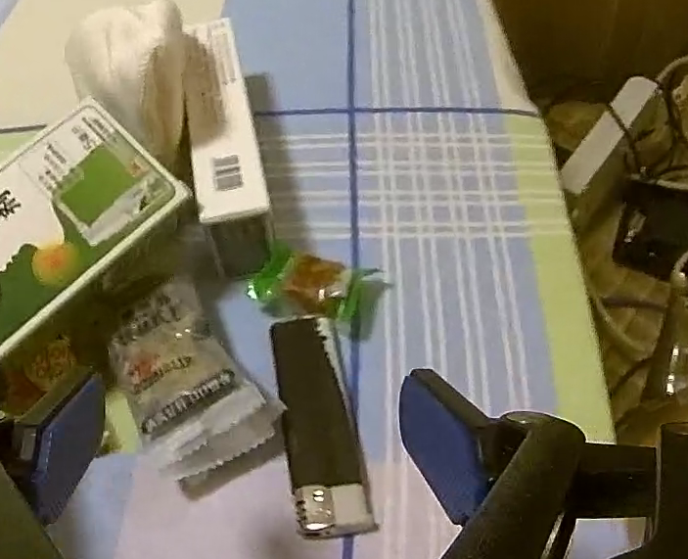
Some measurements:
| the spot at (504,292) camera distance (m) | 0.284 |
| the spot at (142,437) to the spot at (538,72) dist (m) | 0.769 |
| distance from camera to the spot at (328,354) (m) | 0.260 |
| the spot at (338,373) compared to the spot at (538,72), nearer | spot at (338,373) |
| the spot at (142,437) depth (from camera) (m) | 0.231 |
